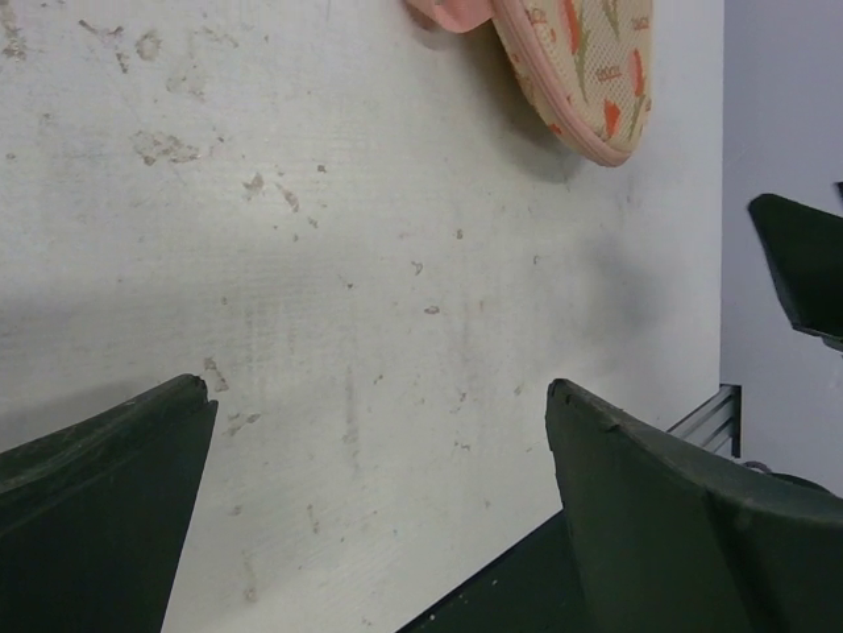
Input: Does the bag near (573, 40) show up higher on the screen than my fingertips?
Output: yes
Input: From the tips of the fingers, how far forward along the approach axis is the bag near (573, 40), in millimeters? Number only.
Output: 206
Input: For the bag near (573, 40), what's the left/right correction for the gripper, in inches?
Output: right: 3.6
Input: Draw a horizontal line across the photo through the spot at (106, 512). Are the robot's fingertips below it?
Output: no
